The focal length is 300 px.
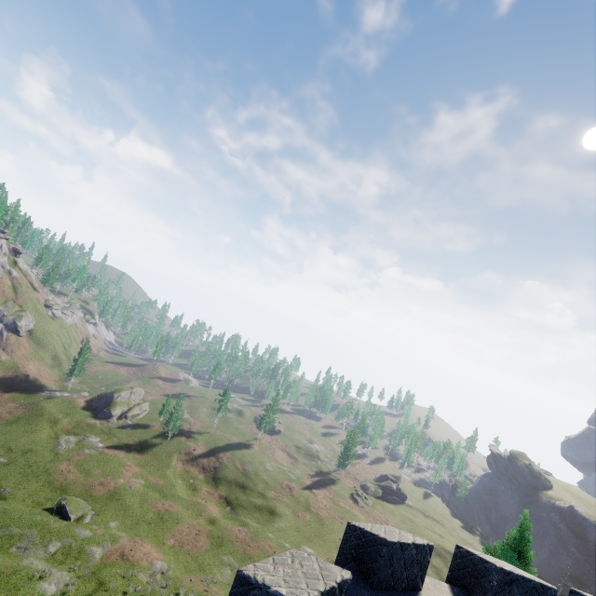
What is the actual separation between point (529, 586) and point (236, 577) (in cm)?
631

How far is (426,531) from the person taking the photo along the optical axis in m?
67.8

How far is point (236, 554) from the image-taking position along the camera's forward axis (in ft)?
137

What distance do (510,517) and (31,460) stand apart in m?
107

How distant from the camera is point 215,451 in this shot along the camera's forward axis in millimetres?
70625

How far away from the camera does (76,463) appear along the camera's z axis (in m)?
49.2

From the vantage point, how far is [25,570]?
26719 mm

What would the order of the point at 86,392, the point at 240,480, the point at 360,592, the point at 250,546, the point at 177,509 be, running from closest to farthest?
the point at 360,592, the point at 250,546, the point at 177,509, the point at 240,480, the point at 86,392

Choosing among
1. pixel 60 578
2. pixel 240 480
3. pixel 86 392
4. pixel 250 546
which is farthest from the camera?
pixel 86 392

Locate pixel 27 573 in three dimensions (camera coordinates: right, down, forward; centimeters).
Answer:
(-2335, 2375, 2572)

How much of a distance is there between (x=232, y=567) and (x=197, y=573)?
5.43m

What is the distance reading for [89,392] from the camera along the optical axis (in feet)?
242

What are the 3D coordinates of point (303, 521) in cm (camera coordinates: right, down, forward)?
(97, 4203, 5616)

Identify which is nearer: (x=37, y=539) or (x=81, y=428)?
(x=37, y=539)

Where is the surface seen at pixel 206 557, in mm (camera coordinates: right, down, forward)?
(-12168, 34405, 39531)

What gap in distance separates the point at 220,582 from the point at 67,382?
2637 inches

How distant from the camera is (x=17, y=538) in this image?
31.0 metres

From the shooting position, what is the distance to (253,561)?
41.5 metres

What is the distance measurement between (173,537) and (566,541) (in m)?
86.2

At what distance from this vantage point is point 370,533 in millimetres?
6418

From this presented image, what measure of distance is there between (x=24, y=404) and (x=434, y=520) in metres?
96.4

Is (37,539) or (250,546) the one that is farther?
(250,546)

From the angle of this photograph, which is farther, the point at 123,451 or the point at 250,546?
the point at 123,451
